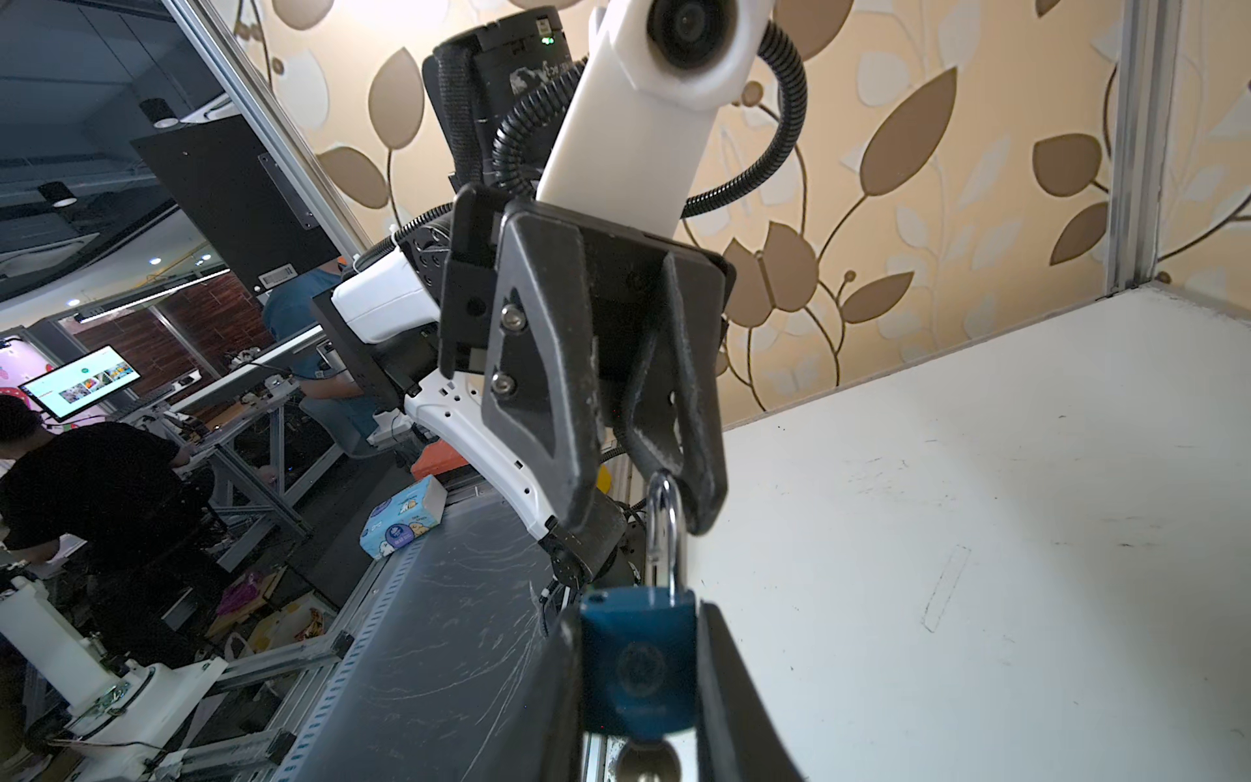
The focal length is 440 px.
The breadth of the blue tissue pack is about 93 mm.
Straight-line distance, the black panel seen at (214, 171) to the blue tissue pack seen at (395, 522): 596 mm.
